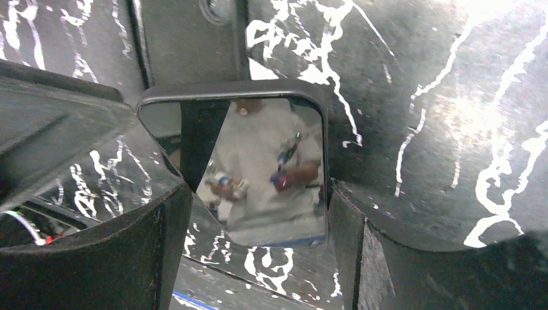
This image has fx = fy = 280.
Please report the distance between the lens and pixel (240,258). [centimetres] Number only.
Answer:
24.7
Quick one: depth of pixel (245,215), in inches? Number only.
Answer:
6.2
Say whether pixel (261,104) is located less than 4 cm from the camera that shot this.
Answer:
Nope
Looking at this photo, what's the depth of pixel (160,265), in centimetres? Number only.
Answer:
10.5
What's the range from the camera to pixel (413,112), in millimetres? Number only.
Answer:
144
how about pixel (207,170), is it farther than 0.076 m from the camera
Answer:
Yep
